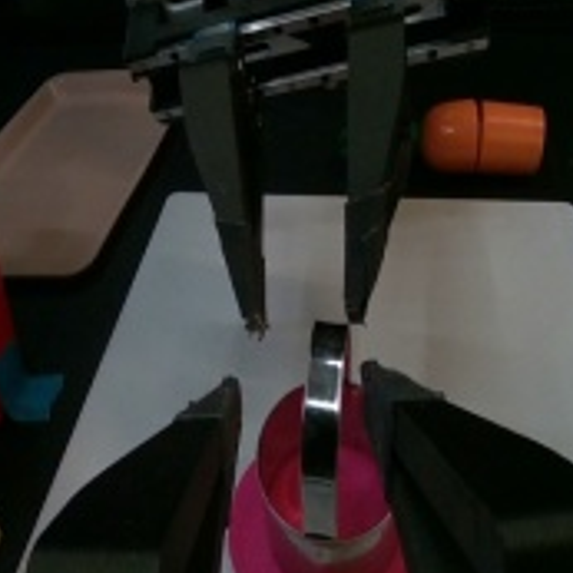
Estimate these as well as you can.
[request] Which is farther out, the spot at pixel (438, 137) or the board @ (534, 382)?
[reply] That's the spot at pixel (438, 137).
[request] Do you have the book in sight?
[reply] nope
